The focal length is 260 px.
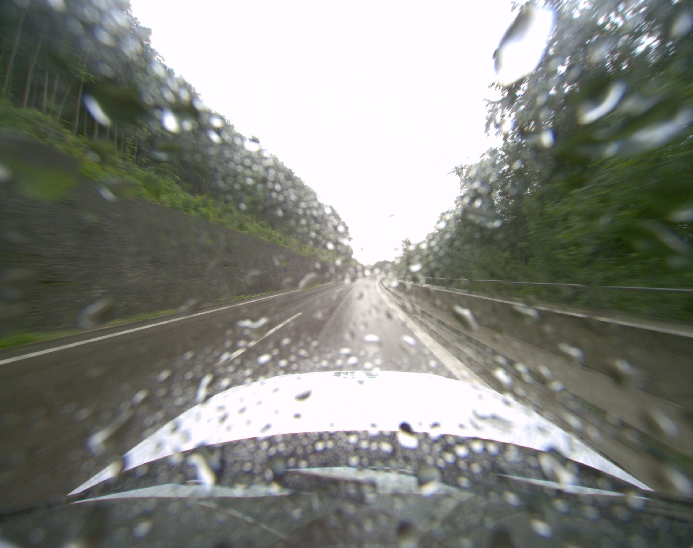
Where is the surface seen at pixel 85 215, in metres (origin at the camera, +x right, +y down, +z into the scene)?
(-8.97, -1.91, 8.75)

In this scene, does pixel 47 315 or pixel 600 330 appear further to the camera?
pixel 47 315

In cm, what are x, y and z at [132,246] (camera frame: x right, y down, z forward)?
(-854, -102, 1013)

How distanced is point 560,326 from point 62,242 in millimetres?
12487

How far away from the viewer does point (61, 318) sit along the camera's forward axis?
699 centimetres

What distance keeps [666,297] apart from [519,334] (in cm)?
380

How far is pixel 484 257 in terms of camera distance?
750 inches

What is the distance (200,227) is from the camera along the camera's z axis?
15544 mm

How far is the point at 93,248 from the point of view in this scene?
8540 millimetres

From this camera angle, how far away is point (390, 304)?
41.9 ft

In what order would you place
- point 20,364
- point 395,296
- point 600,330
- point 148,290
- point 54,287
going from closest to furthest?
point 600,330, point 20,364, point 54,287, point 148,290, point 395,296

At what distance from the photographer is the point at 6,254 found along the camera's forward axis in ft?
20.8

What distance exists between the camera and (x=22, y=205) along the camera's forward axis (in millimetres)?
7097

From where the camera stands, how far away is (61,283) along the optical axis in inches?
286

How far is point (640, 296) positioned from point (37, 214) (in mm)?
15607

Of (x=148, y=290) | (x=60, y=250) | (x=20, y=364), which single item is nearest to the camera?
(x=20, y=364)

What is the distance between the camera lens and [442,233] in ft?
81.4

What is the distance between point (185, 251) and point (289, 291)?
11736 mm

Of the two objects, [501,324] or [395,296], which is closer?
[501,324]

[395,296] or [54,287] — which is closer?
[54,287]

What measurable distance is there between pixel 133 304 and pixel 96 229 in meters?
2.78

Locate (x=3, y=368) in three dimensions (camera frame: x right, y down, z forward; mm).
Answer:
(-7150, 1952, 5323)

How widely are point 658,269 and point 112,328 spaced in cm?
1510
